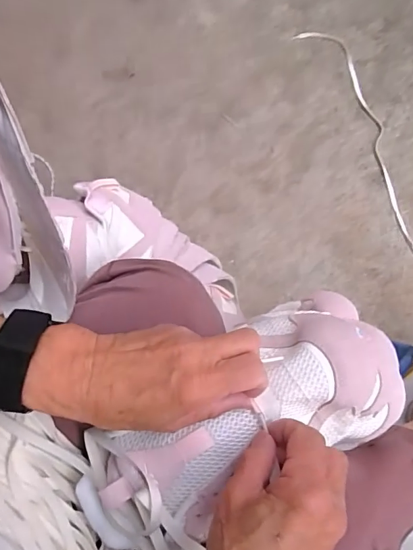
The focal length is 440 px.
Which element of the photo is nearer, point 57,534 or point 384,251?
point 57,534

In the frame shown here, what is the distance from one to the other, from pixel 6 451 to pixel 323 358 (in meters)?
0.243

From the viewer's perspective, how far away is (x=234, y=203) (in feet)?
2.738

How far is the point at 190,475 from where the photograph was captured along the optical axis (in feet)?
0.943

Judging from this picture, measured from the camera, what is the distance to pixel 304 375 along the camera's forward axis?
0.961 feet

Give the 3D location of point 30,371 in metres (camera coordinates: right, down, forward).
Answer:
(-0.100, 0.057, 0.250)

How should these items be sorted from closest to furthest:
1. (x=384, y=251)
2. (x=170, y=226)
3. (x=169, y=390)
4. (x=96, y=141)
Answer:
(x=169, y=390)
(x=170, y=226)
(x=384, y=251)
(x=96, y=141)

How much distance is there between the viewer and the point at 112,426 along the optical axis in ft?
0.869

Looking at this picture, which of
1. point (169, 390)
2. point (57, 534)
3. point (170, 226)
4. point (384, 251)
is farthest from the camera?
point (384, 251)

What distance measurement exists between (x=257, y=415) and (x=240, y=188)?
609 millimetres

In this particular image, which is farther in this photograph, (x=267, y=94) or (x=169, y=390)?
(x=267, y=94)

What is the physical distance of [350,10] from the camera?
0.962 meters

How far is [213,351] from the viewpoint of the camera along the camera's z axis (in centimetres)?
26.6

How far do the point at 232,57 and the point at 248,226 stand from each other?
14.22 inches

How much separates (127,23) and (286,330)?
878 mm

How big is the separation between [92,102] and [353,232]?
0.553 metres

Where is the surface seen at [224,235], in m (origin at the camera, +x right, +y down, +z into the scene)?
(0.034, -0.062, 0.807)

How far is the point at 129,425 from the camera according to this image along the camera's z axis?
0.865 ft

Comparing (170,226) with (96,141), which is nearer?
(170,226)

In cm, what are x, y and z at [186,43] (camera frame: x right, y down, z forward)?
(-3.6, -44.9, 96.9)

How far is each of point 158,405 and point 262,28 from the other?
3.011 ft

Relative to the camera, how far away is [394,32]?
3.093 ft

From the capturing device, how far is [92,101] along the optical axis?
91.7 centimetres
